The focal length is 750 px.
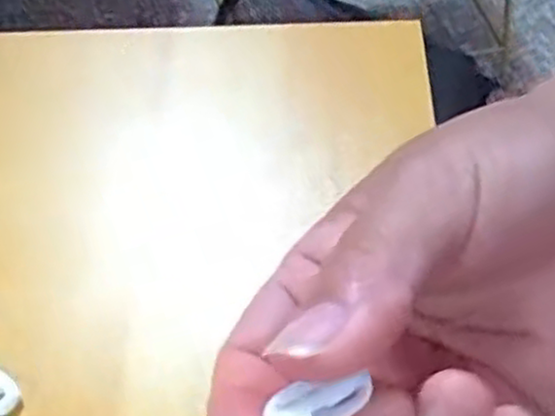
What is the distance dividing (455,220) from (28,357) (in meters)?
0.178

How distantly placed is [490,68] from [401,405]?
101.1 cm

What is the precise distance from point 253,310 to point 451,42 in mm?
1077

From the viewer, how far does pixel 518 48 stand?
3.812 feet

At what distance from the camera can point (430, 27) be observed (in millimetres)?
1195

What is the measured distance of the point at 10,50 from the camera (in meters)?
0.382

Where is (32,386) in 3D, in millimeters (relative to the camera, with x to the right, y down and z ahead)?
(-86, 63, 260)

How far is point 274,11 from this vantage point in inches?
43.02

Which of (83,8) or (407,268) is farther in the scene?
(83,8)

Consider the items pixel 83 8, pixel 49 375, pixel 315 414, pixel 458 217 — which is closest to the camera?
pixel 315 414

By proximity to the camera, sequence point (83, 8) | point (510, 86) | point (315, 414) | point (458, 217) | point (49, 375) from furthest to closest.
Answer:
1. point (83, 8)
2. point (510, 86)
3. point (49, 375)
4. point (458, 217)
5. point (315, 414)

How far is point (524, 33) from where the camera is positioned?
1.177 m

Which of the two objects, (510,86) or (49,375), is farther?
(510,86)

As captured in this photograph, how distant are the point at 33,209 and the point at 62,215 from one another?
0.020 meters

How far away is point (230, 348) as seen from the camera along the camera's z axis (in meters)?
0.171

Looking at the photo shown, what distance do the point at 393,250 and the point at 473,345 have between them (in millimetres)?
48

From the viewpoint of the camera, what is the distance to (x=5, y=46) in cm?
38.2

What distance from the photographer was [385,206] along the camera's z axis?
0.551 feet

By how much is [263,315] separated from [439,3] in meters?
1.141

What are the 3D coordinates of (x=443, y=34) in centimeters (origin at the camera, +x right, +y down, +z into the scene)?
(25.5, -26.7, 118.2)

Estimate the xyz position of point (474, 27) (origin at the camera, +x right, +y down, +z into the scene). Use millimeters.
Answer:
(304, -278, 1186)

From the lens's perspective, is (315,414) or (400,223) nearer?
(315,414)

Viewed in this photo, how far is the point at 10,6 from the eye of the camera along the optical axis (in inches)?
53.20
